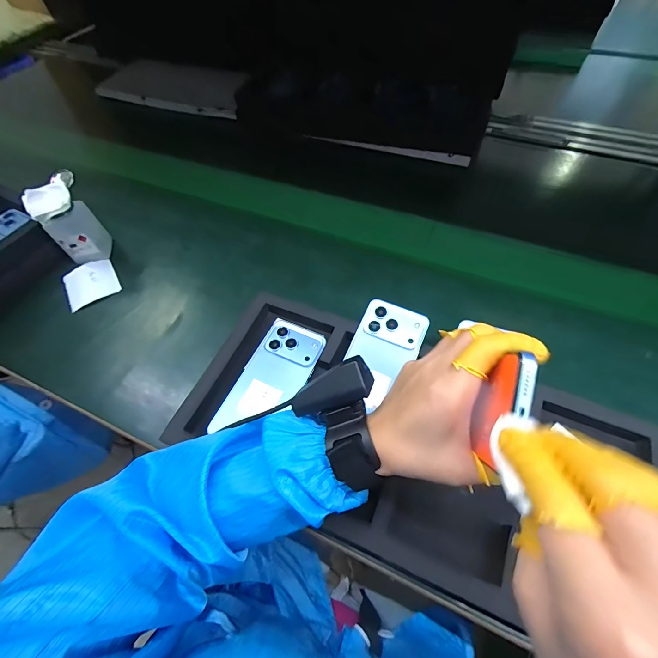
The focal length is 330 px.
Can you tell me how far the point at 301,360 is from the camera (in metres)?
0.401

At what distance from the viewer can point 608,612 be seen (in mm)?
111

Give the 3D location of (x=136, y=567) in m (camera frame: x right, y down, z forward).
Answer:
(-0.133, 0.166, 0.226)

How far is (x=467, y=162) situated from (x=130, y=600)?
0.744 metres

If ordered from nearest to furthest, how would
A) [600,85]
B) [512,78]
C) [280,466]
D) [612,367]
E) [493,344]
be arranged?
[493,344]
[280,466]
[612,367]
[600,85]
[512,78]

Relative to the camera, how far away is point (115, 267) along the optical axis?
0.510 metres

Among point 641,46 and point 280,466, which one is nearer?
point 280,466

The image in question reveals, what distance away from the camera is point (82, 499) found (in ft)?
0.849

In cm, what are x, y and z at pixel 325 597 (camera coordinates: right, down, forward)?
(-0.4, 31.8, 38.5)

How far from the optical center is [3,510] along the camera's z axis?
663 mm

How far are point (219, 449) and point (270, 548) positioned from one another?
0.219 meters

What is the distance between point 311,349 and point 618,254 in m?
1.156

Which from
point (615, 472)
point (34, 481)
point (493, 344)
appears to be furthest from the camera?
point (34, 481)

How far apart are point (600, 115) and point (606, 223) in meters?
1.422

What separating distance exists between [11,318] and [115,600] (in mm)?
423

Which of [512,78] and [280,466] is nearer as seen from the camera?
[280,466]

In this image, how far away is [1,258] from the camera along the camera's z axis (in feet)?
1.490

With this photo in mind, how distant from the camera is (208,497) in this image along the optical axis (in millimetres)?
263

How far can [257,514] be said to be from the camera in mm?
259

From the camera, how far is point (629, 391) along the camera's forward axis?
0.372 metres

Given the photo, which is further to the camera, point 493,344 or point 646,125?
point 646,125

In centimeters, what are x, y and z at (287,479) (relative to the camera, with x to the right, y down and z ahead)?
(-3.1, 11.2, 24.1)

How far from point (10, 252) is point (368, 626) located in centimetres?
68.4
